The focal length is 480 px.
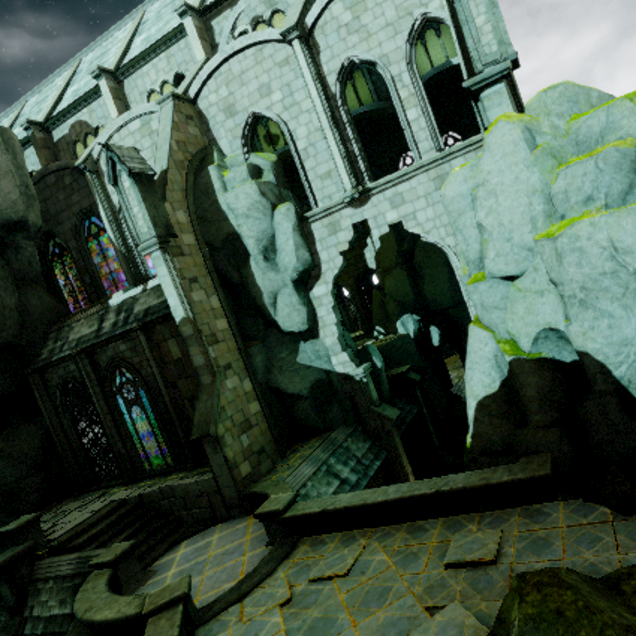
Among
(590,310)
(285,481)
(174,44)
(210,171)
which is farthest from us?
(174,44)

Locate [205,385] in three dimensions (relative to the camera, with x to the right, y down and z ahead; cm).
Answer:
(-372, 227, 1709)

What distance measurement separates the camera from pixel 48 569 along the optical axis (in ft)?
53.5

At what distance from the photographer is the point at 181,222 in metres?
17.9

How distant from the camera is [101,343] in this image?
20.0m

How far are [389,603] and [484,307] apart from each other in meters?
6.68

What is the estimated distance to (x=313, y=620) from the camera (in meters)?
9.54

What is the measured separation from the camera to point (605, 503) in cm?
902

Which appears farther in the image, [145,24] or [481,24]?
[145,24]

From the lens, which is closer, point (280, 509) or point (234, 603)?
point (234, 603)

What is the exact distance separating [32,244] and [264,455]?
14424 mm

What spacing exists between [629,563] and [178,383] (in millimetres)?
15269

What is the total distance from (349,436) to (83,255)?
52.6ft

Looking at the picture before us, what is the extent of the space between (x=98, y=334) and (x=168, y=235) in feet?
19.3

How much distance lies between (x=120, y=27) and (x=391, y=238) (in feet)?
69.8

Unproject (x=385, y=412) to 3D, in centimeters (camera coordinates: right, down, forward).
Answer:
(281, 378, 1926)

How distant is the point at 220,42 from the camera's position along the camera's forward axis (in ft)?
76.4

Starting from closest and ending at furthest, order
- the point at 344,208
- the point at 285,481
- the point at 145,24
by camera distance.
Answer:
the point at 285,481, the point at 344,208, the point at 145,24

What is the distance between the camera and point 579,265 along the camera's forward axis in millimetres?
8547

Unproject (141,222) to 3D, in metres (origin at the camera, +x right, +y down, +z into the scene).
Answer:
(-5.80, -3.25, 16.93)

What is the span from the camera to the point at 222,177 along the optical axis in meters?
19.5

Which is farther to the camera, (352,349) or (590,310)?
(352,349)

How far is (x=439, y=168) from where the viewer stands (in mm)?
16279
